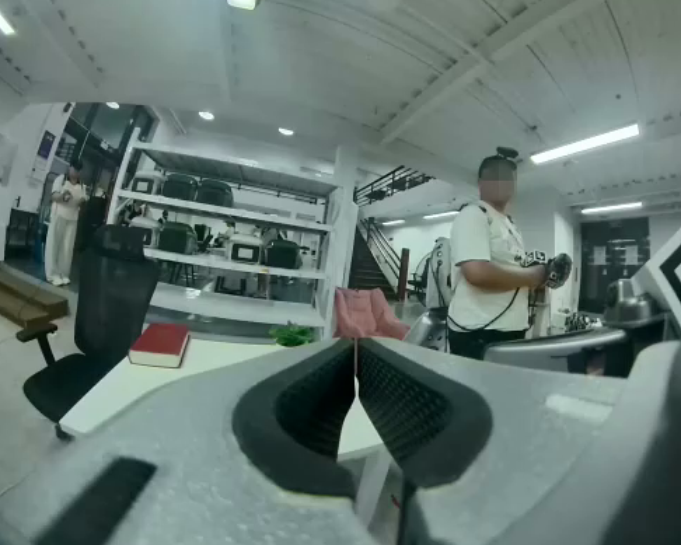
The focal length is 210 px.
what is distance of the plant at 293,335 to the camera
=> 0.8 m
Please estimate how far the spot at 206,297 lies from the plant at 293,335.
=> 1.6 m
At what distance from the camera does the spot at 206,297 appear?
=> 1.9 m
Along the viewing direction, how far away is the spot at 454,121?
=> 1.9 m
